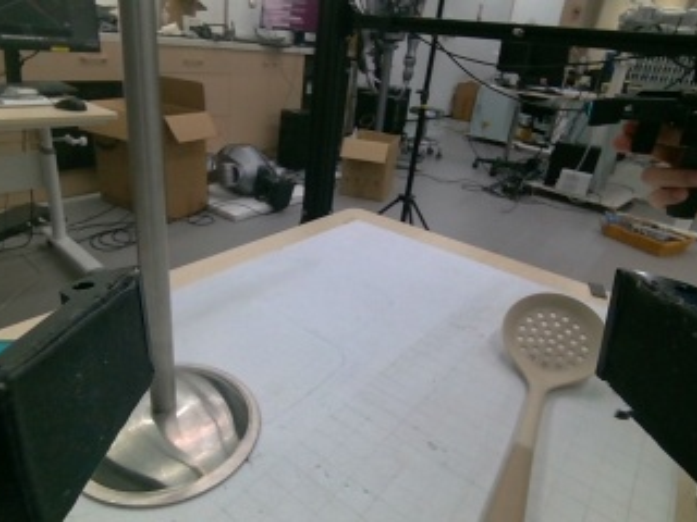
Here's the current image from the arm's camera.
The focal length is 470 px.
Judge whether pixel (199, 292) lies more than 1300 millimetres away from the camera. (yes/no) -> No.
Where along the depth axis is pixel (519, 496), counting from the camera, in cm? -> Pixel (519, 496) sits about 34.9 centimetres away.
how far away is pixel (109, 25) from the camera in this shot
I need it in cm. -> The depth is 231.5 centimetres.
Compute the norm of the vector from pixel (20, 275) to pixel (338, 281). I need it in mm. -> Roughly 1625 millimetres in a straight line.
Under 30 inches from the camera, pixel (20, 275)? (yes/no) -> No.
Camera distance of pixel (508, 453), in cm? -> The camera is 38.7 centimetres from pixel (508, 453).
